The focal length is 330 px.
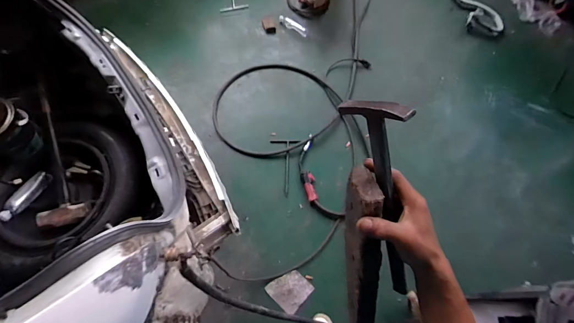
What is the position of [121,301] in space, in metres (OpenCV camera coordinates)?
(-0.253, 0.215, 0.509)

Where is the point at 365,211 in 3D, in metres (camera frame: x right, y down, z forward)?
(0.095, 0.061, 0.405)

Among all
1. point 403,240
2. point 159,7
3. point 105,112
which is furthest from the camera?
point 159,7

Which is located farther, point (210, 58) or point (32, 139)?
point (210, 58)

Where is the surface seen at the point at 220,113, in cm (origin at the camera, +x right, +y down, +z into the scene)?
(-35.8, -25.8, 178.5)

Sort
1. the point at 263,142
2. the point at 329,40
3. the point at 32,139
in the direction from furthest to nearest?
the point at 329,40
the point at 263,142
the point at 32,139

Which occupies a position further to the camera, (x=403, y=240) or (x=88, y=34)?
(x=88, y=34)

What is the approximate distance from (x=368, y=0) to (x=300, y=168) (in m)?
1.230

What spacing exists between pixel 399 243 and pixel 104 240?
47.7cm

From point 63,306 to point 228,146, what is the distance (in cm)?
129.6

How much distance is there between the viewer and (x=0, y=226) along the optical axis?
1091 mm

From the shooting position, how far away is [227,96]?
190.0 centimetres

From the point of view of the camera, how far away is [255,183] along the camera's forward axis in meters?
1.667

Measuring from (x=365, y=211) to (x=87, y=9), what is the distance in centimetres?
243.4

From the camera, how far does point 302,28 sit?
1.998 meters

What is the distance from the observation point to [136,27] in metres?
2.137

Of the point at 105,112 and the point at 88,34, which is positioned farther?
the point at 105,112

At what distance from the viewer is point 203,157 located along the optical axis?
115.5 cm

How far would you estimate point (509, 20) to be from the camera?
2131 millimetres

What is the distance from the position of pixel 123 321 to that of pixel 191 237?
1.672ft

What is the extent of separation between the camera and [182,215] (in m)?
0.852

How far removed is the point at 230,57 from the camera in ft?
6.528

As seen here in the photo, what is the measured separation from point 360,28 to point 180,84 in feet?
3.706
